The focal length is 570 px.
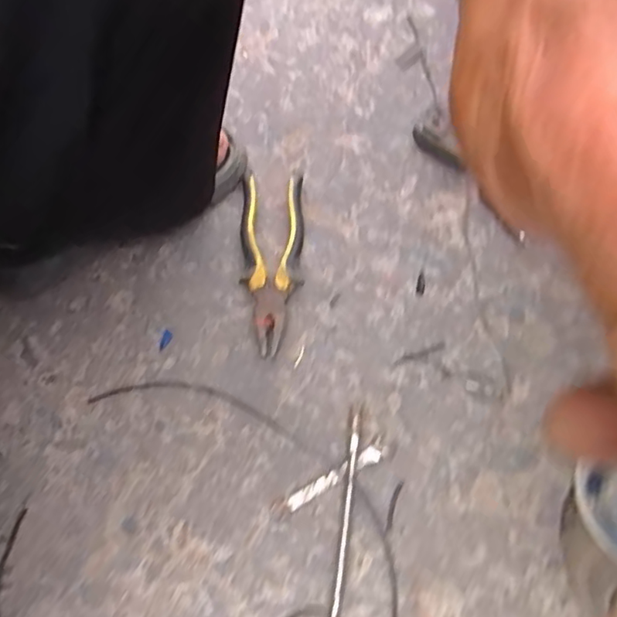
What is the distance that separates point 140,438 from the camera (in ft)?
1.669

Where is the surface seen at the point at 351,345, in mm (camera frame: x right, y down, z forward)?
(39, 33, 541)

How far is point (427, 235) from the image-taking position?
1.893 feet

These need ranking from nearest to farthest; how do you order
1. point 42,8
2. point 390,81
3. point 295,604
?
point 42,8 < point 295,604 < point 390,81

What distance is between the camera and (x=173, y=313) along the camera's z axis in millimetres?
548

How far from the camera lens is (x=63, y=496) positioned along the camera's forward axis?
1.604ft

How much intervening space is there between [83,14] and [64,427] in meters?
0.382

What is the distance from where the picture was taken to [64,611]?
0.469 m

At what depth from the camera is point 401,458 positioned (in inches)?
20.38

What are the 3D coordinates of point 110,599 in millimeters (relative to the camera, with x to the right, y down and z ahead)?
(-160, 232, 472)

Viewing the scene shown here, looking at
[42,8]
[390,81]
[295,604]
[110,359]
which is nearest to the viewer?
[42,8]

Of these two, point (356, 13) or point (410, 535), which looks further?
point (356, 13)

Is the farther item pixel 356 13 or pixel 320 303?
pixel 356 13

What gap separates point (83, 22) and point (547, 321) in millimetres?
473

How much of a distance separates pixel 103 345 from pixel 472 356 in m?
0.344

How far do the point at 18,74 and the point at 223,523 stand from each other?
38.2 cm

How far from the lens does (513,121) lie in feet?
0.272

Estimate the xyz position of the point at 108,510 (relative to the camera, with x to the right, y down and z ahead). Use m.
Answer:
(-0.169, 0.169, 0.488)

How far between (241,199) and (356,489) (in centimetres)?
29.5

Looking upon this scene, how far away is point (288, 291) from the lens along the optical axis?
21.04 inches

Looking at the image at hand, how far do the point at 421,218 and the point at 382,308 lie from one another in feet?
0.353

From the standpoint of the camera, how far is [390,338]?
544mm

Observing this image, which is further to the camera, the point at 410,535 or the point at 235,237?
the point at 235,237
